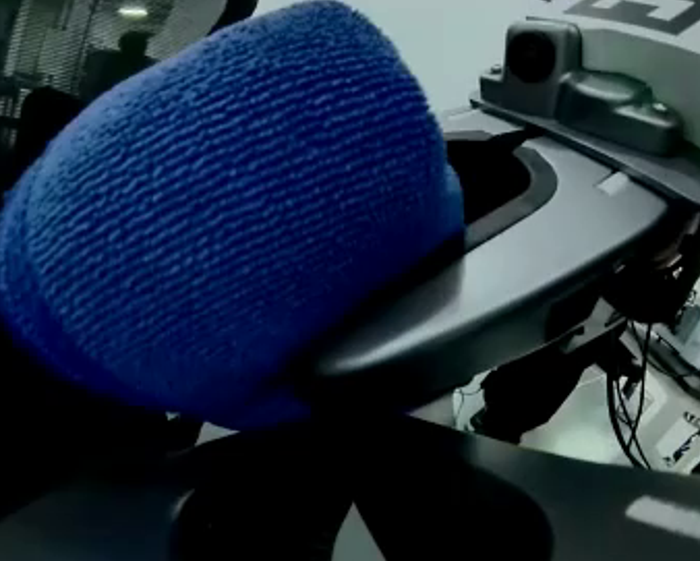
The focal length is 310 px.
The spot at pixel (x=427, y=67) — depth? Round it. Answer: 1.8 meters
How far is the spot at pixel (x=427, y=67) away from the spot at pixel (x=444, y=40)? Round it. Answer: 0.2 meters
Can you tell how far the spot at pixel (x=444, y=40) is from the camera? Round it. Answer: 1.7 meters
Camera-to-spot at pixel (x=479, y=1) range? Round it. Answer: 1.5 meters
